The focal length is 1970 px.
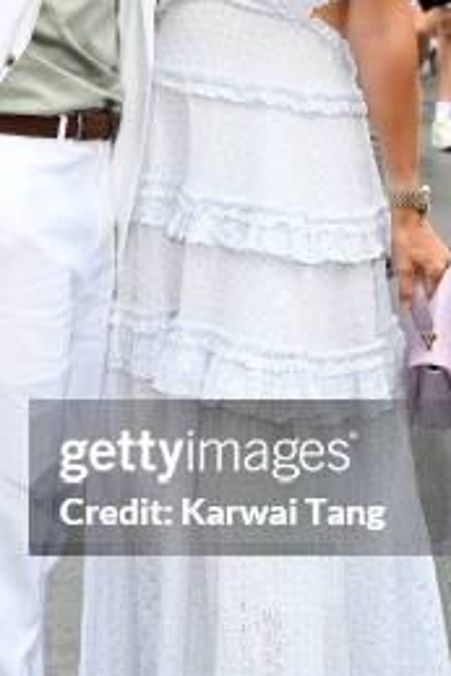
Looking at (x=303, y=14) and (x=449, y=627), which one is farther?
(x=449, y=627)

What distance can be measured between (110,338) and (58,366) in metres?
0.25

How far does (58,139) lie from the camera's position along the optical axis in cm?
316

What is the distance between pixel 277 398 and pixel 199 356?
0.51 ft

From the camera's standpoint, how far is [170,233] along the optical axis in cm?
333

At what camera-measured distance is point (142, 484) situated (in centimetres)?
342

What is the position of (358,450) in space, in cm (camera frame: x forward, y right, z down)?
(335, 22, 19)

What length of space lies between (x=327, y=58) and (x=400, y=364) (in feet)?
1.80

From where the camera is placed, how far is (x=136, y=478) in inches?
134

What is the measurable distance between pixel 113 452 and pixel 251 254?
0.47 m

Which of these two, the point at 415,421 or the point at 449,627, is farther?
the point at 449,627

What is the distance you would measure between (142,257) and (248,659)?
700 mm

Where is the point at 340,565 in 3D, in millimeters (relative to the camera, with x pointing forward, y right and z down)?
(3284, 189, 373)

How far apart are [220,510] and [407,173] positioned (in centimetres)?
65

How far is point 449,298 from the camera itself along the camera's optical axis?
10.8 ft

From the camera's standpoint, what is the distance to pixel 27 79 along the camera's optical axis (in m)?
3.12

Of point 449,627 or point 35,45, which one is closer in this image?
point 35,45

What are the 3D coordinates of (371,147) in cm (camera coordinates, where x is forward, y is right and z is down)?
(331, 25, -32)

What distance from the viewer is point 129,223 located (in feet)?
11.1

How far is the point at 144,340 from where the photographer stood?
3385 mm

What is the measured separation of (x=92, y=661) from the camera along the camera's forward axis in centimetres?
362
